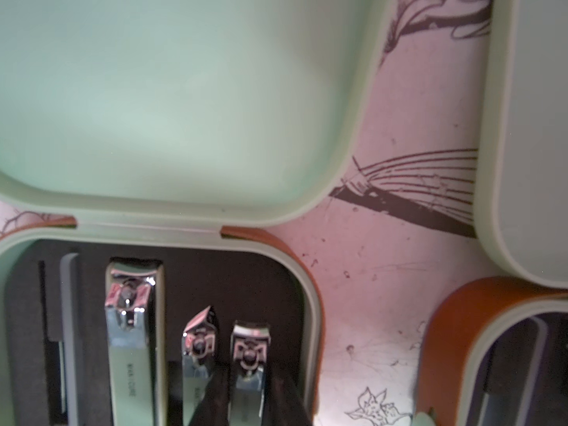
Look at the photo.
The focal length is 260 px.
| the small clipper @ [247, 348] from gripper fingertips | 1.6 cm |
